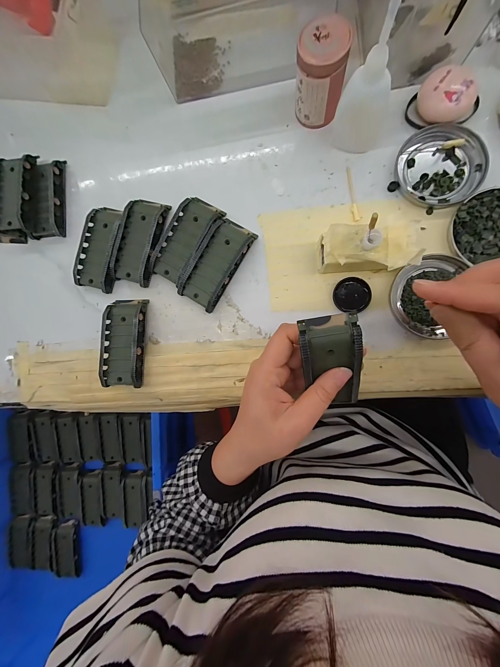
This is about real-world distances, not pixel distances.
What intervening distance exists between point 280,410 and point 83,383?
0.237m

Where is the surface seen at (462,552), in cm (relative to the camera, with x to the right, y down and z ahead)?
(13.8, 14.2, 16.4)

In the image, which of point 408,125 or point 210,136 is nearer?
point 408,125

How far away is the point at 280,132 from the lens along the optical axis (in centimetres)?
27.8

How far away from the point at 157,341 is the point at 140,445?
27.8cm

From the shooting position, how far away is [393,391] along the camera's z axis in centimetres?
24.9

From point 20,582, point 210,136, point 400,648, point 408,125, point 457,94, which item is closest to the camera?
point 400,648

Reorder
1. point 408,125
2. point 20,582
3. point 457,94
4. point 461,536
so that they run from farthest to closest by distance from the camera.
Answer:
point 20,582
point 408,125
point 457,94
point 461,536

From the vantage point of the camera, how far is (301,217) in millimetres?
270

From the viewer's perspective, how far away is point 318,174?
27.0 cm

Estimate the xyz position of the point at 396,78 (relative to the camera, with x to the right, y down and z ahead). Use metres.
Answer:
(0.147, -0.256, 0.254)

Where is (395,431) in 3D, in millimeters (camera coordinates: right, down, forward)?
(211, 142, 367)

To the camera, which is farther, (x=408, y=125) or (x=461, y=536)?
(x=408, y=125)

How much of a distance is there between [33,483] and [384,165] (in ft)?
2.478

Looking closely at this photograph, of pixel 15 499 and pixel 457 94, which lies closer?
pixel 457 94

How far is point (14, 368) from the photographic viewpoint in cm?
32.0

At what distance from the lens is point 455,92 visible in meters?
0.230

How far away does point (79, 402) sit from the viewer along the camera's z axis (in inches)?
11.87

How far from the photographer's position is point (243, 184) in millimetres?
284

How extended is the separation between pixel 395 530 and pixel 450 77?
38.6cm

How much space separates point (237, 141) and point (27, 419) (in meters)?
0.600

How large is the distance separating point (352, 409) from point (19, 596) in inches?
27.81

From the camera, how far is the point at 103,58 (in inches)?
11.54
